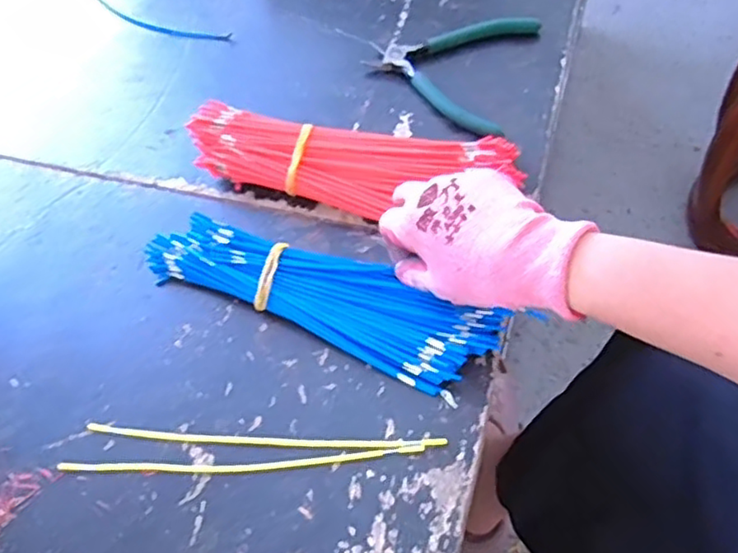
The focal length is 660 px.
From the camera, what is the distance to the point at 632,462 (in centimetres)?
51.9

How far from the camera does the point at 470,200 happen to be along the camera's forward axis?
0.379m

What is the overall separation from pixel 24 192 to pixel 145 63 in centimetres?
16.2

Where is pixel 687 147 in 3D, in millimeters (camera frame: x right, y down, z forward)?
(580, -232, 1180)

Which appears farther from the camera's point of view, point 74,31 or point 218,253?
point 74,31

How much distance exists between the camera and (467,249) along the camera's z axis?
0.364 meters

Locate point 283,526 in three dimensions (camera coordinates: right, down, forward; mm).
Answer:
(-49, 146, 387)

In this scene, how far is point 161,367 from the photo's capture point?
45.1 centimetres

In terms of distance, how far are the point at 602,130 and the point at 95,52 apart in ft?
2.969

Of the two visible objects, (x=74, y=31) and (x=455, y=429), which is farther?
(x=74, y=31)

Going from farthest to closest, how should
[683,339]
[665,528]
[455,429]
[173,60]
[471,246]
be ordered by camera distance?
1. [173,60]
2. [665,528]
3. [455,429]
4. [471,246]
5. [683,339]

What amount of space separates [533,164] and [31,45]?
48.9 centimetres

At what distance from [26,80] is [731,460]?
653 millimetres

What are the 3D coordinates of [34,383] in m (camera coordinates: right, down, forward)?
(-0.226, 0.073, 0.458)

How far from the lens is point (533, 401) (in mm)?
962

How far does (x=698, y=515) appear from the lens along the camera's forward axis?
437mm

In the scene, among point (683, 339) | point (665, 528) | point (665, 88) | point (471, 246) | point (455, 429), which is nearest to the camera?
point (683, 339)

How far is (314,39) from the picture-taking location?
0.603 m

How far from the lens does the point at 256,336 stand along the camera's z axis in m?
0.454

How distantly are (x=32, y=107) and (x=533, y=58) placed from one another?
43.9 cm

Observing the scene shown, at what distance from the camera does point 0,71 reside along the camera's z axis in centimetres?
63.0

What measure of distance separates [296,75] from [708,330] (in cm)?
40.5

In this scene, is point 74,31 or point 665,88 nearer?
point 74,31
